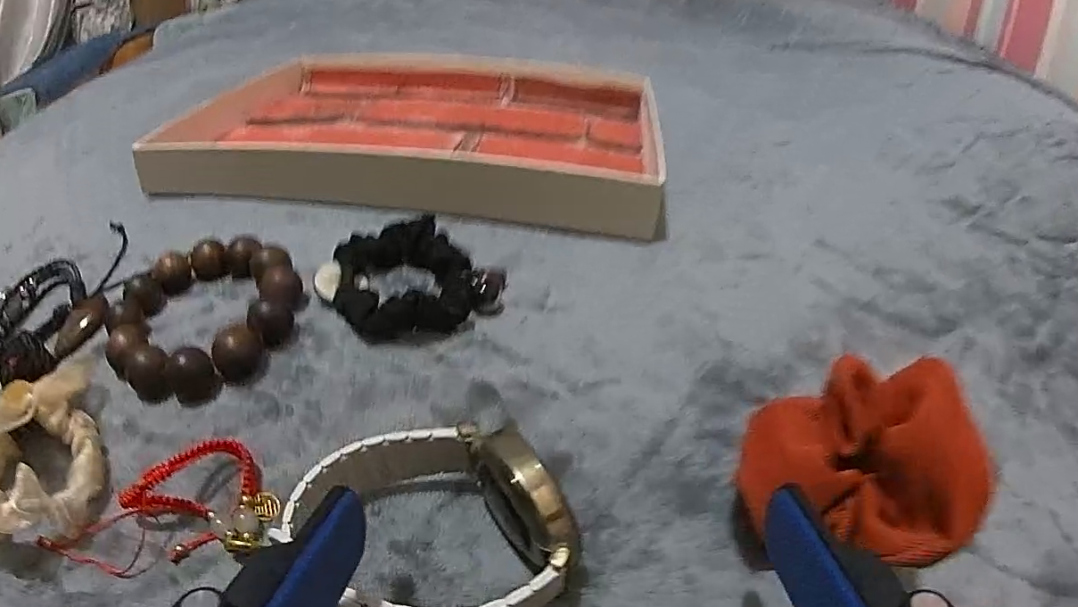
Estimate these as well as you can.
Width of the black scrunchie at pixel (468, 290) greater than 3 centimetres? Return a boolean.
True

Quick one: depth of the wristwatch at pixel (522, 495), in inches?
5.1 inches.

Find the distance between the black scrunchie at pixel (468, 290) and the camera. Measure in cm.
21.6 centimetres.

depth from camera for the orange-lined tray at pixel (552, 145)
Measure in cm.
36.7 centimetres.

